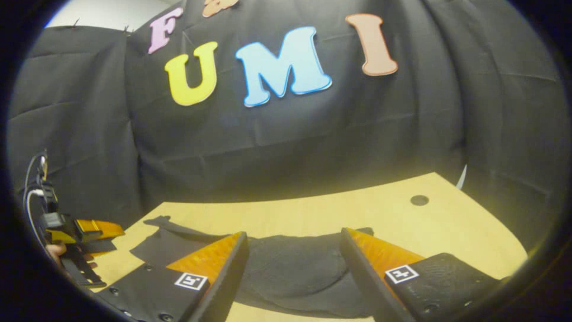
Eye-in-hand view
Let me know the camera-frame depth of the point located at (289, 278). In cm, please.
28.4 centimeters
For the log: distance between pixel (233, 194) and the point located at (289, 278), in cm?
61.6 centimeters
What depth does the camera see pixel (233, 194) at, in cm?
84.5 centimeters
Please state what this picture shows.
The picture shows a gripper's two jaws over a table on which a dark piece of fabric lies, with colourful letters on a black curtain behind it.
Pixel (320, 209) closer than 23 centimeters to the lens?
No
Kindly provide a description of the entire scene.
A pair of black and orange gripper jaws bearing square black-and-white markers extends over a light-coloured table with a dark piece of fabric on it. A second device with orange parts is visible at the left. Behind the table hangs a black curtain decorated with large colourful letters, including U, M and I.
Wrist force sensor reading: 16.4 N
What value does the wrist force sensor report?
16.4 N
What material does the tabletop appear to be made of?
Light-coloured wood
